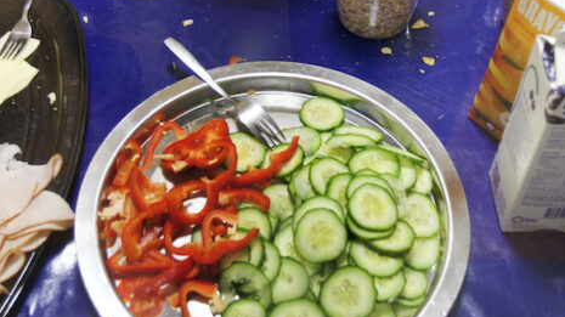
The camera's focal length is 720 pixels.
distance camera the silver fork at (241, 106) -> Roughly 78.6cm
